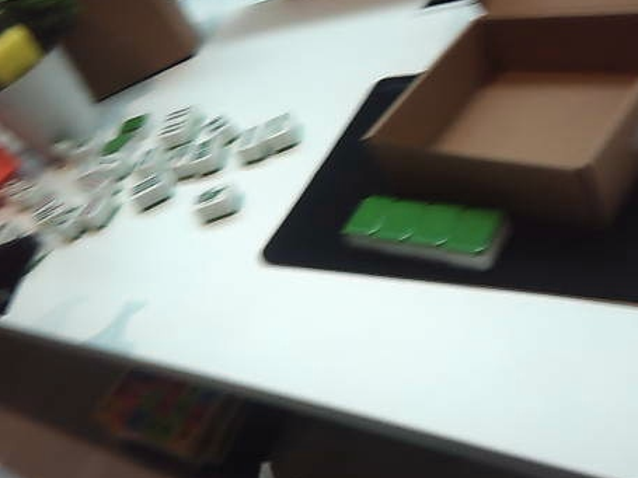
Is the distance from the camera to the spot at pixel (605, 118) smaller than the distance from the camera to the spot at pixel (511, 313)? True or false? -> False.
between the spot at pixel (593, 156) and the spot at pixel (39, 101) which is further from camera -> The spot at pixel (39, 101) is farther.
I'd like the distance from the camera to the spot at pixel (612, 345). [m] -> 0.379 m from the camera.
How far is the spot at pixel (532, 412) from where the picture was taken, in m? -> Maybe 0.373 m.
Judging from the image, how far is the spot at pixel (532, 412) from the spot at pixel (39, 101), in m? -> Approximately 0.844 m.
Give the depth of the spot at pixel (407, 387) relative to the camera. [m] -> The camera is 0.426 m from the spot at pixel (407, 387).
